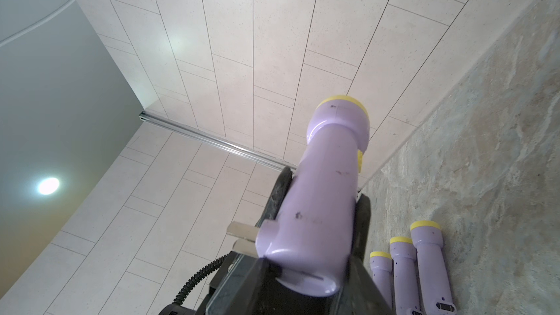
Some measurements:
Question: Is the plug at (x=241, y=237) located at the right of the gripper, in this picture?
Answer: No.

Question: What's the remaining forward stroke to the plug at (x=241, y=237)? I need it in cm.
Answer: 1.2 centimeters.

